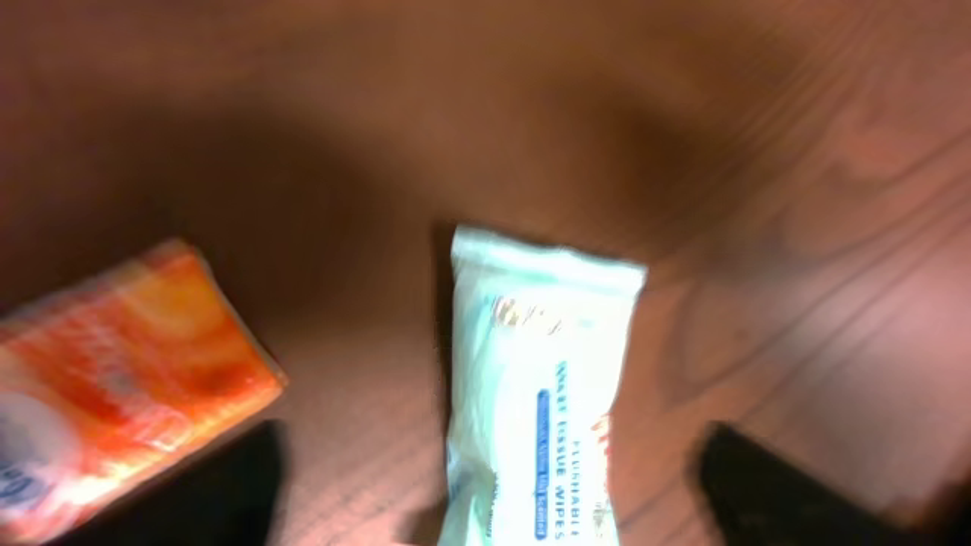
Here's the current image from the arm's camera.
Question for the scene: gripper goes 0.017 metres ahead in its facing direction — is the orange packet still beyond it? Yes.
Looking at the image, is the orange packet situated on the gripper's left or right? Left.
